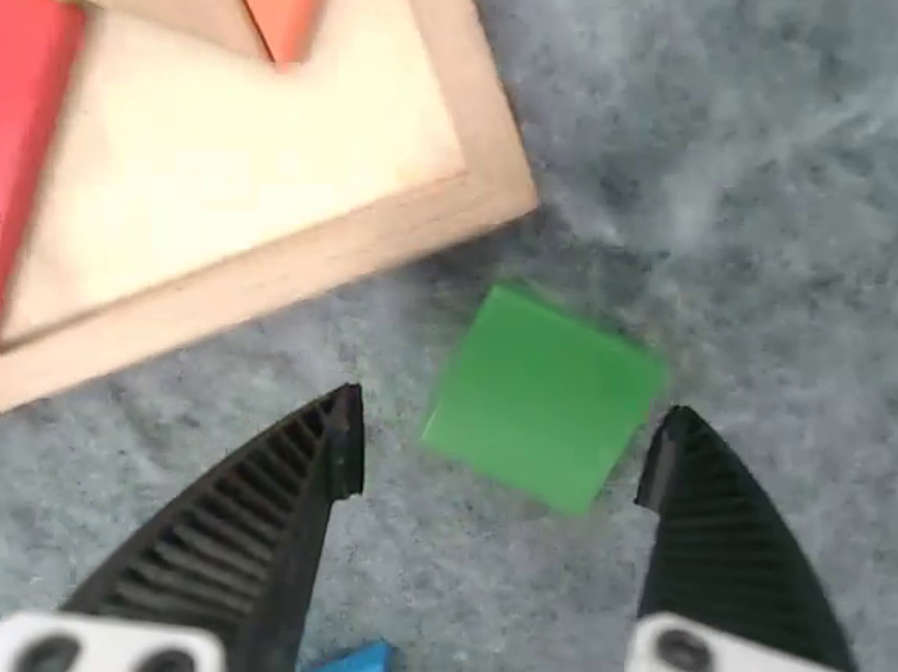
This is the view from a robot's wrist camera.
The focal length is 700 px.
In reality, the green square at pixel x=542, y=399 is 4 centimetres wide.
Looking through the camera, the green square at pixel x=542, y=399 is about 13 centimetres away.
